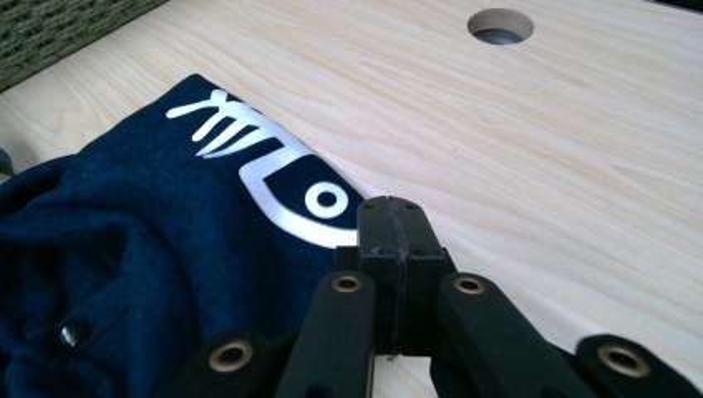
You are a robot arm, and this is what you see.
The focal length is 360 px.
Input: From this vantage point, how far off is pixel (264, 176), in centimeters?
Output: 17.9 cm
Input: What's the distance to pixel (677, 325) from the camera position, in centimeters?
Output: 15.5 cm
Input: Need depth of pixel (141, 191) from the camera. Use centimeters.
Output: 17.9 cm
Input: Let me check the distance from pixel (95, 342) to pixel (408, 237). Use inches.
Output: 6.1 in
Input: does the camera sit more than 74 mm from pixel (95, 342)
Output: yes
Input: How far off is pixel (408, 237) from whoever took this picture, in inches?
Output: 3.3 in
